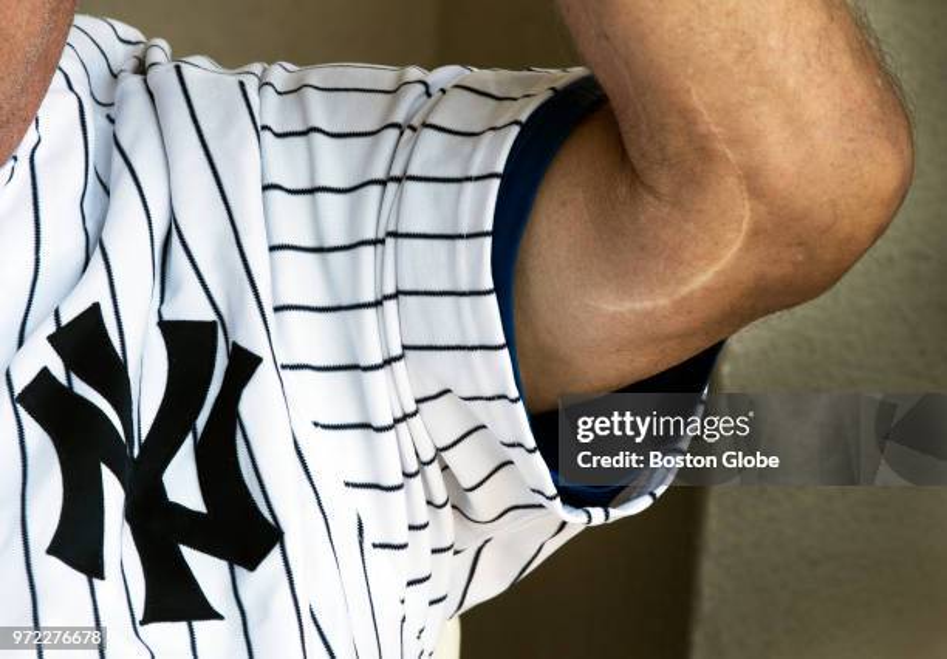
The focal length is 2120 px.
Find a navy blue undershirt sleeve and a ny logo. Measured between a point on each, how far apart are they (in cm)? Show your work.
Navy blue undershirt sleeve: pixel (506, 249), depth ≈ 84.0 cm
Ny logo: pixel (150, 463), depth ≈ 85.1 cm
Offset in the image plane ≈ 16.6 cm
Depth offset = 85.1 - 84.0 = 1.1 cm
Straight-line distance = √(offset in the image plane² + depth offset²) = √(16.6² + 1.1²) = 16.6 cm
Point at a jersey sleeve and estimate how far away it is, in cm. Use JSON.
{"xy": [482, 328], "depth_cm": 84.2}
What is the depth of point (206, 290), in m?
0.863
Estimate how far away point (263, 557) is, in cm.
84.0
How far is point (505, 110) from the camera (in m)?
0.873
